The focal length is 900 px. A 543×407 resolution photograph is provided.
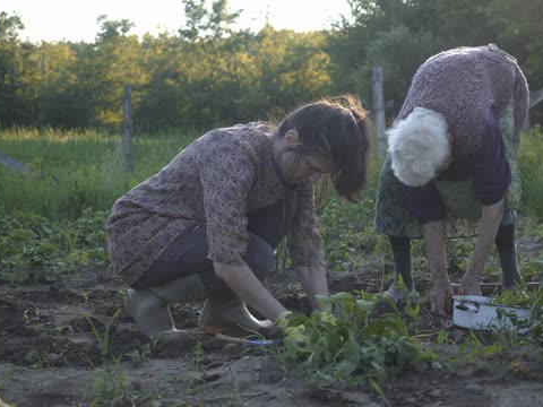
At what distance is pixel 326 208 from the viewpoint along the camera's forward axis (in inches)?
272

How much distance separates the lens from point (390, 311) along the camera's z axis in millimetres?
4066

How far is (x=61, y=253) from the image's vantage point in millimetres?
5825

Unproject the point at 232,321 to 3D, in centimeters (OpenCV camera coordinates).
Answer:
(-17, 51, 390)

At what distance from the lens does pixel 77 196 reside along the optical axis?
8.02 meters

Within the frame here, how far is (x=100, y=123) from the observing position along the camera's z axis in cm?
2915

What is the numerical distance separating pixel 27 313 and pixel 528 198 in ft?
13.6

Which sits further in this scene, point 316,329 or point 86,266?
point 86,266

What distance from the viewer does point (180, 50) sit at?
29929 millimetres

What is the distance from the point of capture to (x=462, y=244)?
5.29 metres

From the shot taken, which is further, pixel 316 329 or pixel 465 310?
pixel 465 310

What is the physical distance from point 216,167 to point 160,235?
470 mm

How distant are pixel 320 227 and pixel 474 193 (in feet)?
7.07

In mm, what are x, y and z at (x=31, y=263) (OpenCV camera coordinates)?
(-1339, 337, 5063)

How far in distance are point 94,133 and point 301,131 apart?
49.2 ft

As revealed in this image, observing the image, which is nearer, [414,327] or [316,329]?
[316,329]

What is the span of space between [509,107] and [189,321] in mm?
1761

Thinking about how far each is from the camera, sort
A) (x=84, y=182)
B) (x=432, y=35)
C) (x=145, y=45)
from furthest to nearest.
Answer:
(x=145, y=45), (x=432, y=35), (x=84, y=182)

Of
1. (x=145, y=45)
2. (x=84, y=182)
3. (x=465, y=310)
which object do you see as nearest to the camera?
(x=465, y=310)

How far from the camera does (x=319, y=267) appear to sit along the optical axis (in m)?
3.81

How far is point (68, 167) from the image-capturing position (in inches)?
433

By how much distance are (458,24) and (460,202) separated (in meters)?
16.5

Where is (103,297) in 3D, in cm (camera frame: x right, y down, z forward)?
(-88, 49, 474)
